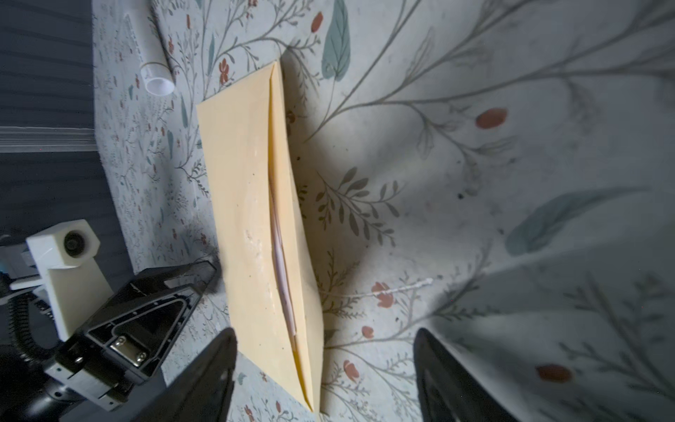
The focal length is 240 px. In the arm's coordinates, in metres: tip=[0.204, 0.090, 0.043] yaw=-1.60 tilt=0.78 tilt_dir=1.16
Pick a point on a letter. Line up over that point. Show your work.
Letter: at (281, 263)
Where the gripper would land: (369, 301)
Gap right in the image ≈ -0.059 m
Gap up in the image ≈ 0.004 m
Image right, in the arm's axes = (cos(yaw), sin(yaw)) = (cos(-1.60), sin(-1.60)) = (-0.029, -1.000)
Image up, in the arm's axes = (-sin(yaw), cos(yaw)) = (1.000, -0.029)
Move = gap right * image right + gap up * image up = -0.059 * (-0.029, -1.000) + 0.004 * (1.000, -0.029) = (0.006, 0.059) m
Goal = tip + move = (0.204, 0.090) + (0.006, 0.059) = (0.210, 0.149) m
Distance to move = sqrt(0.006^2 + 0.059^2) = 0.059 m
Already lined up (within 0.02 m)? 0.059 >= 0.02, so no
